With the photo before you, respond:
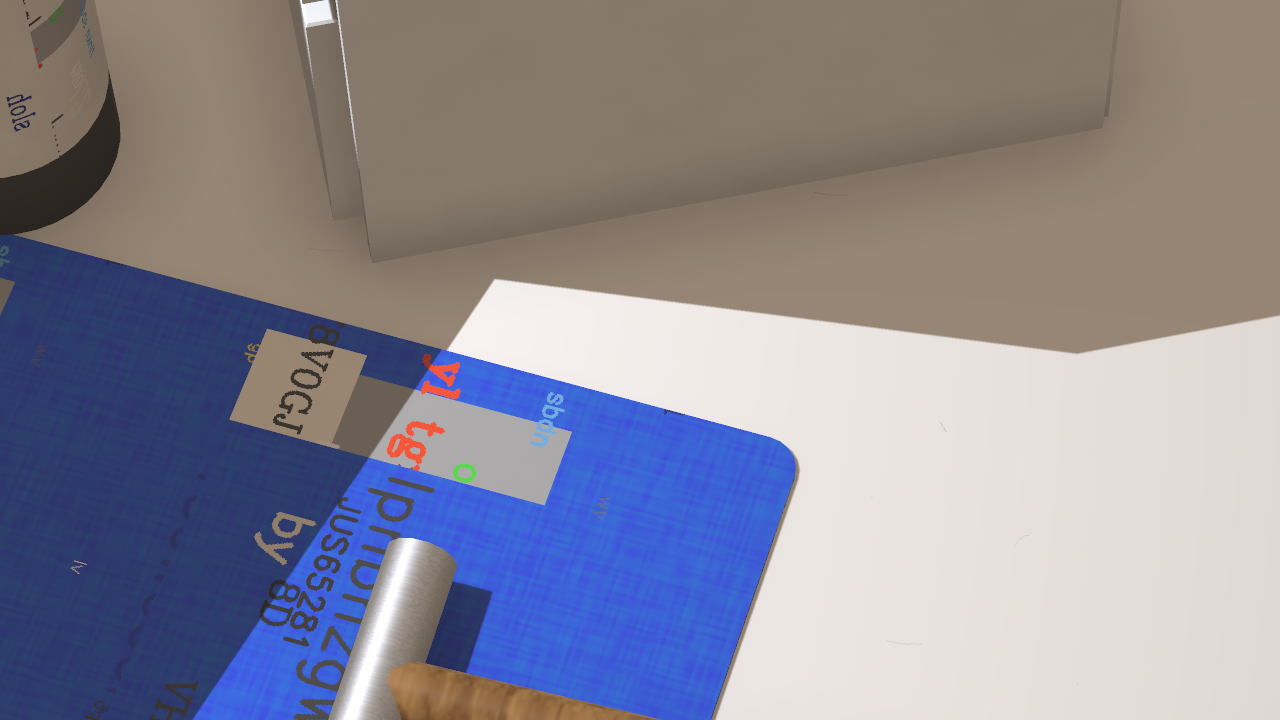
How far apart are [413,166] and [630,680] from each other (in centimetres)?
20.9

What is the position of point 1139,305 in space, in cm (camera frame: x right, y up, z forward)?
(18.9, 2.1, 180.0)

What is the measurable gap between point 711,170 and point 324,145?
0.151 meters

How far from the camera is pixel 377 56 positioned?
1.700 meters

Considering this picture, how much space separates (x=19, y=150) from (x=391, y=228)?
142 mm

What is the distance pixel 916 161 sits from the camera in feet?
6.018

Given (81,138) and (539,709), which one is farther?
(81,138)

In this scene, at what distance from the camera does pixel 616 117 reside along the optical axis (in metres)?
1.765

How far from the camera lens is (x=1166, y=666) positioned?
172.3cm

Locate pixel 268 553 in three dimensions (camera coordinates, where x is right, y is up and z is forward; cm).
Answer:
(-13.7, -7.1, 175.2)

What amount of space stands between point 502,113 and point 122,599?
22.6 centimetres

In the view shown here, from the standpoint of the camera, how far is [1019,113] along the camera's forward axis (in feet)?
5.970

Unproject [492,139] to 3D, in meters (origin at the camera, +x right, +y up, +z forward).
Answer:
(-0.055, 0.082, 1.761)

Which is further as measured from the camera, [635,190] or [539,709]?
[635,190]

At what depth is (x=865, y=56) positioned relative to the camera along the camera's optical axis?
1.764m

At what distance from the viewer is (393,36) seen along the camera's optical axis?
1.691 m

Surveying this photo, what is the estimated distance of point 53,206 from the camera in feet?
5.963

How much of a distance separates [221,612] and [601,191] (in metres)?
0.219

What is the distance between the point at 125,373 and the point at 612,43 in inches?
9.06

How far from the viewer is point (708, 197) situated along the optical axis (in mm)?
1826

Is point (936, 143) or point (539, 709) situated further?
point (936, 143)
